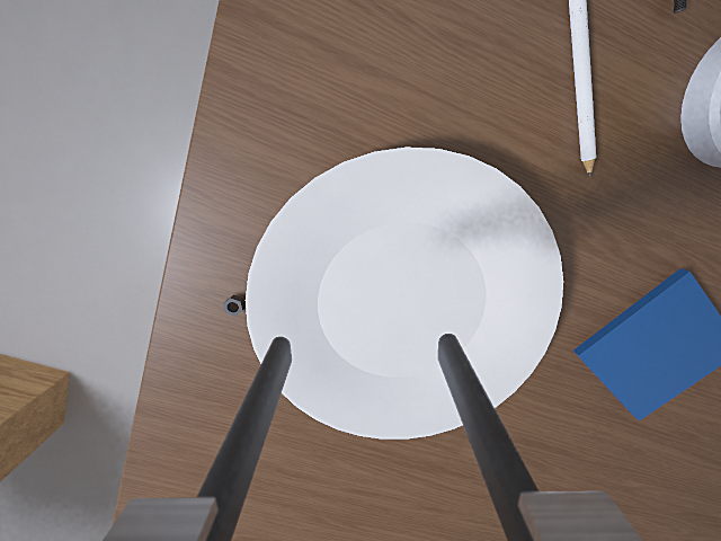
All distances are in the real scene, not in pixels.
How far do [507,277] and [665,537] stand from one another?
1.247ft

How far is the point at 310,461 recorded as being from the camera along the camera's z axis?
28.9 centimetres

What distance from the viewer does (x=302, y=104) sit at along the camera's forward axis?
196 mm

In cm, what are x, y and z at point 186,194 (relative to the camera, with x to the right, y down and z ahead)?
(-11.6, -5.1, 21.1)

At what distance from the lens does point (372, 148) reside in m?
0.21

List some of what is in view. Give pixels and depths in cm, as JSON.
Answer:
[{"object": "tile", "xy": [657, 345], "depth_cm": 25.6}, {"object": "pen", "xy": [582, 81], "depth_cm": 19.2}, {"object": "plate", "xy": [403, 287], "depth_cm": 23.4}, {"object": "nut", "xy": [231, 309], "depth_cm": 23.5}]

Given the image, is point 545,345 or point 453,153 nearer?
point 453,153

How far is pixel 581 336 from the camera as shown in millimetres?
259

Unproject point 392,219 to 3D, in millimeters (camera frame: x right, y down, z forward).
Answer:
(22, -35, 216)

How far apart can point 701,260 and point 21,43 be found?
5.129 ft

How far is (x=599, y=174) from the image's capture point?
21.8cm

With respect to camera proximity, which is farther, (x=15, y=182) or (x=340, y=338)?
(x=15, y=182)

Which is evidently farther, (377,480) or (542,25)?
(377,480)

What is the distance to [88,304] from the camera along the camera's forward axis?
3.895 ft

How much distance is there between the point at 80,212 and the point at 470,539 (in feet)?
4.56

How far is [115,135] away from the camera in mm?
1010

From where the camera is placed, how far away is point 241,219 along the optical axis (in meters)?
0.22

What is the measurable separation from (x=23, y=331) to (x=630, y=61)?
5.942 feet
